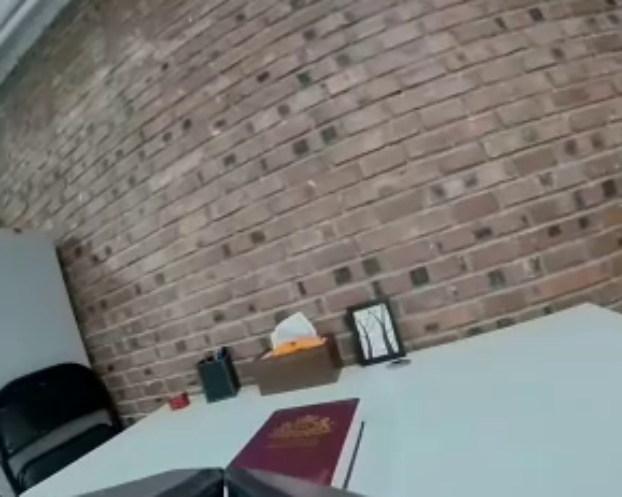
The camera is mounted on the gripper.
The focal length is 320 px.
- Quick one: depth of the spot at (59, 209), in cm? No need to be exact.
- 106 cm
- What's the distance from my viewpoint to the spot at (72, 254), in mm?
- 1047 mm
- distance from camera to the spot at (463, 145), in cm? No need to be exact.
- 77 cm
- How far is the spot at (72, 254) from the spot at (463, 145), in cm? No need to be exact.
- 133 cm
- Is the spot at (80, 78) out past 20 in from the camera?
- Yes
